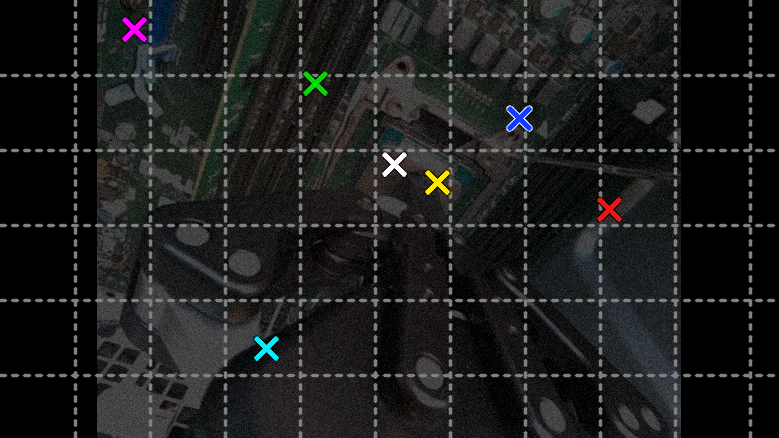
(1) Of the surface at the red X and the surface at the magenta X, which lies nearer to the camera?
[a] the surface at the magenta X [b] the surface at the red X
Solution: a
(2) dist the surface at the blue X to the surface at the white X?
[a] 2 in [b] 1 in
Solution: a
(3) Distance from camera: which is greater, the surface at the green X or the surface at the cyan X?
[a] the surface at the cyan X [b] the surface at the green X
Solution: b
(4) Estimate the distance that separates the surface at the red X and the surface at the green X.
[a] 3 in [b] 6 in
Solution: b
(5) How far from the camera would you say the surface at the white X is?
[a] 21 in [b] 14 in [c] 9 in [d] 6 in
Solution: d
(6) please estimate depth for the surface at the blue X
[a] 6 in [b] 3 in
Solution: a
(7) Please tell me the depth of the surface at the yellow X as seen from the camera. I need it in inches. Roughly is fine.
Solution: 6 in
